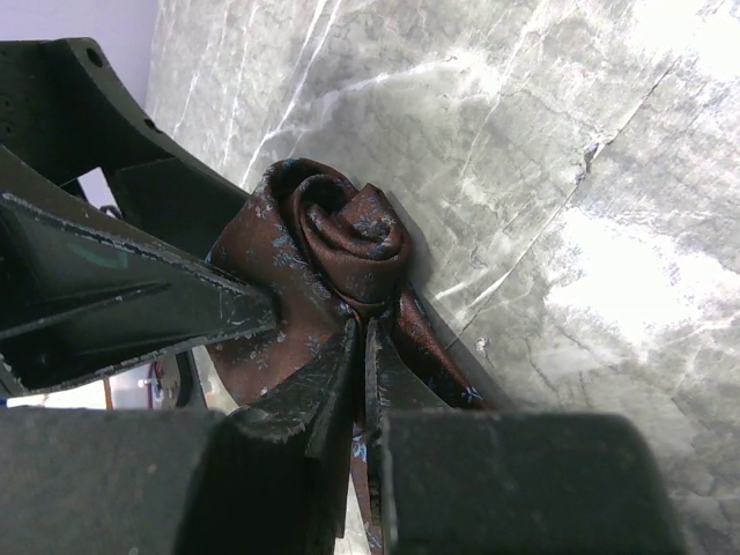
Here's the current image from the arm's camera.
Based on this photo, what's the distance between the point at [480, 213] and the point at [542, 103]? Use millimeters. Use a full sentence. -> The distance separating the point at [480, 213] and the point at [542, 103] is roughly 32 mm.
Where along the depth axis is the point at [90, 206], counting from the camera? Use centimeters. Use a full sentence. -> The point at [90, 206] is at a depth of 13.6 cm.
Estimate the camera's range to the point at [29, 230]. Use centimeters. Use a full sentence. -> The point at [29, 230] has a depth from the camera of 13.1 cm.
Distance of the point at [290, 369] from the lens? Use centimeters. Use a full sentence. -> Seen from the camera, the point at [290, 369] lies at a depth of 15.1 cm.
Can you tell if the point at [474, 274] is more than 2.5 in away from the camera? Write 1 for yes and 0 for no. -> 1
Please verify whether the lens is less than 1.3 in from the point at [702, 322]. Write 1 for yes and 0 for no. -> 0
